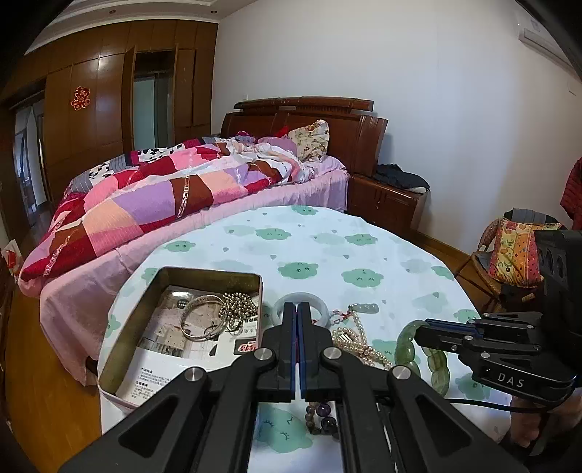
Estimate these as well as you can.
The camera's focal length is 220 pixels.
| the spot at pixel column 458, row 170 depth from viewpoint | 1.3 metres. |
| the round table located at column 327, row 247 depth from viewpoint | 0.4 metres. |
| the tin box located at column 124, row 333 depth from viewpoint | 0.2 metres. |
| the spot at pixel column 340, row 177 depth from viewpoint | 1.5 metres. |
